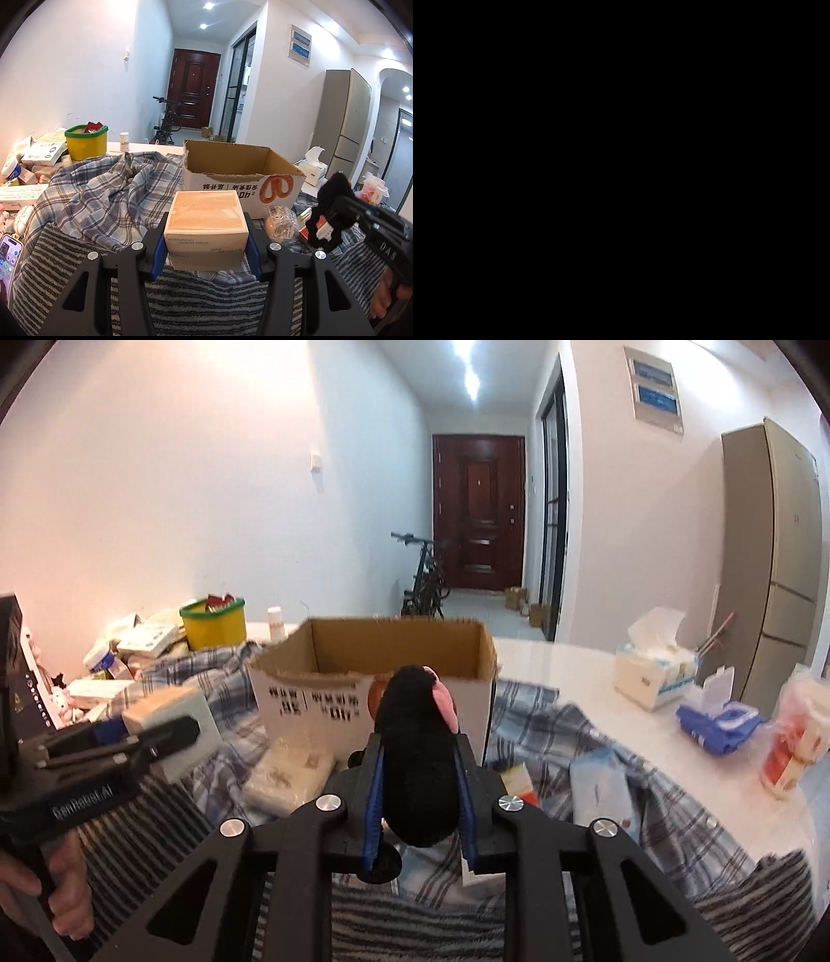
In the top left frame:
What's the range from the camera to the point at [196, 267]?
It's 101 mm away.

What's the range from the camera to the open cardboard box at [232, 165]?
It's 358 mm away.

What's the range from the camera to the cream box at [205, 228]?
It's 90 mm away.

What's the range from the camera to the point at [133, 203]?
It's 216 mm away.

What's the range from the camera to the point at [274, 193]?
It's 252 mm away.

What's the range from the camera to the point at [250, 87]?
It's 1539 mm away.

